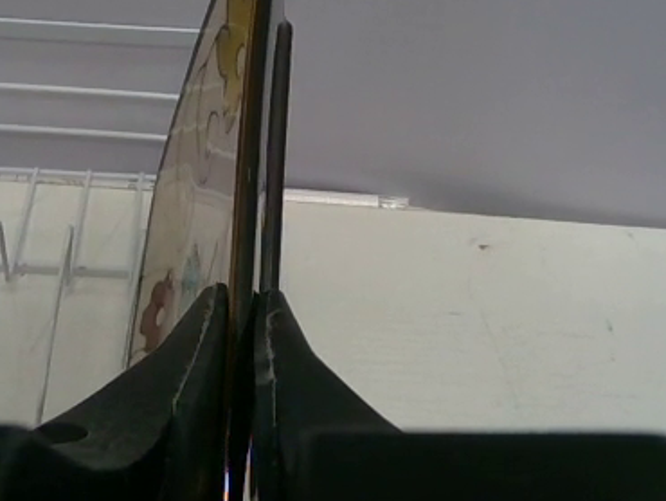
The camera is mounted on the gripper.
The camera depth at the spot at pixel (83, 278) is 36.0 centimeters.
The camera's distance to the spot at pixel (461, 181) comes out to 42.0 centimeters.
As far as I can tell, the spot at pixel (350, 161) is 40.4 centimeters from the camera.
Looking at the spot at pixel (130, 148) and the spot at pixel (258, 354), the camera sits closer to the spot at pixel (258, 354).
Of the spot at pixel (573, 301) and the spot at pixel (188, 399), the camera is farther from the spot at pixel (573, 301).
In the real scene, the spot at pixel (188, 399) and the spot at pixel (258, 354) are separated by 2.0 centimeters, point to point.
